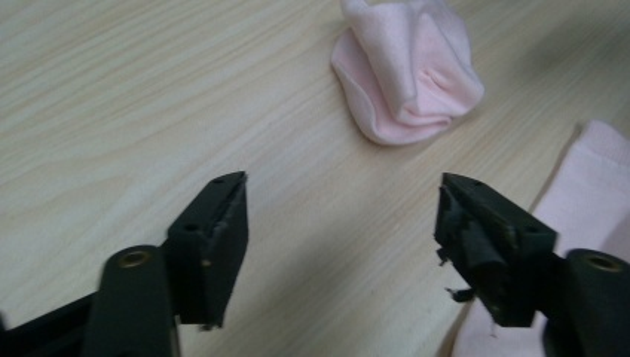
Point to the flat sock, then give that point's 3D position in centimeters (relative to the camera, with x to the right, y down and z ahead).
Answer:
[587, 201], at (13.6, 1.1, 16.0)

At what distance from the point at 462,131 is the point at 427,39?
0.051m

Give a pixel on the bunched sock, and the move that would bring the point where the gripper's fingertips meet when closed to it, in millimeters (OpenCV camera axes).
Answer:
(404, 70), offset (28, -53, 23)

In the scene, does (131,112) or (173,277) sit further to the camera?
(131,112)

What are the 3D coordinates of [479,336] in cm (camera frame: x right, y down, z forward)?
(6.8, 6.5, 13.2)

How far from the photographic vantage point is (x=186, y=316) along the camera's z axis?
0.067 metres

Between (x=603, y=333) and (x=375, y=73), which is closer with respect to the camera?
(x=603, y=333)

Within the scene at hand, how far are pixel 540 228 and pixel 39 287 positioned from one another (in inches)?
6.46

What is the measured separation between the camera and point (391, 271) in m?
0.138

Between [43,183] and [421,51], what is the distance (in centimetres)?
18.1

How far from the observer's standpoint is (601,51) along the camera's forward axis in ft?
0.677

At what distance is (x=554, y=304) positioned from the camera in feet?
0.202

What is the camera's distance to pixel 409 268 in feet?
0.458

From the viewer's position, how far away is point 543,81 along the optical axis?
0.625 ft

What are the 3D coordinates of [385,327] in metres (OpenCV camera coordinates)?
(0.028, 0.060, 0.129)

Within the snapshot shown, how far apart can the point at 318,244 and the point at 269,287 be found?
0.027m

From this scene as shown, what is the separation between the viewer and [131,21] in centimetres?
17.3

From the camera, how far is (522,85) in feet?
0.614

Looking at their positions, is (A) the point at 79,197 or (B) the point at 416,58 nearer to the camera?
(A) the point at 79,197
